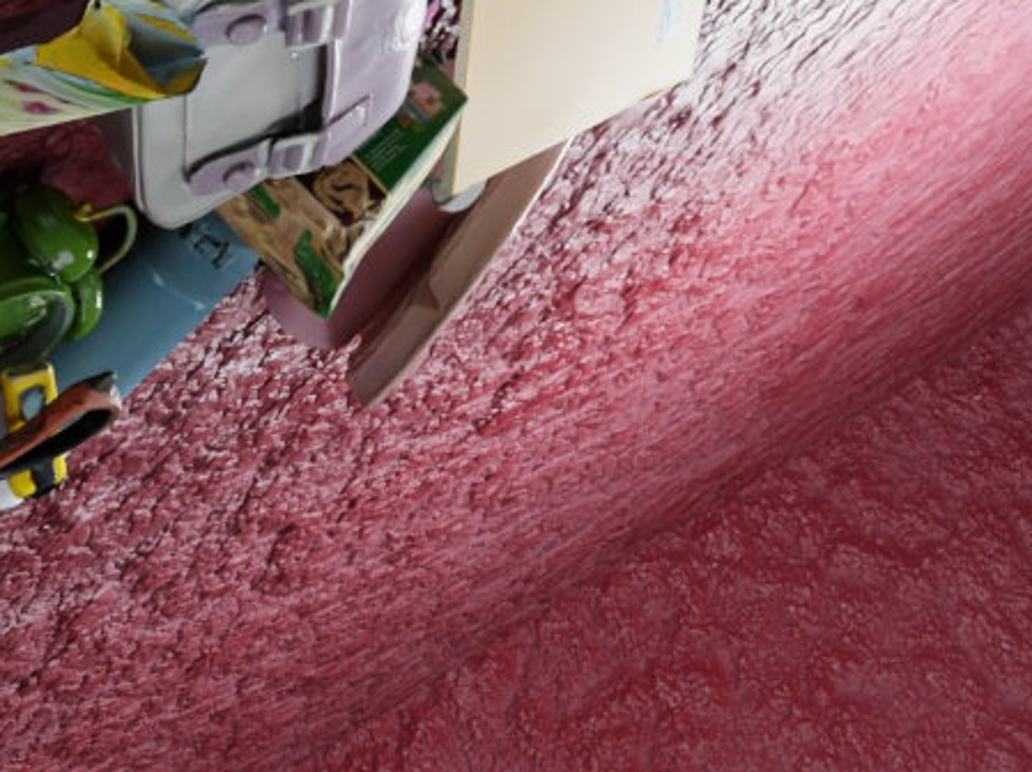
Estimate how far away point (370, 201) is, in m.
1.152
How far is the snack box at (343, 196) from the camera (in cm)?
100.9
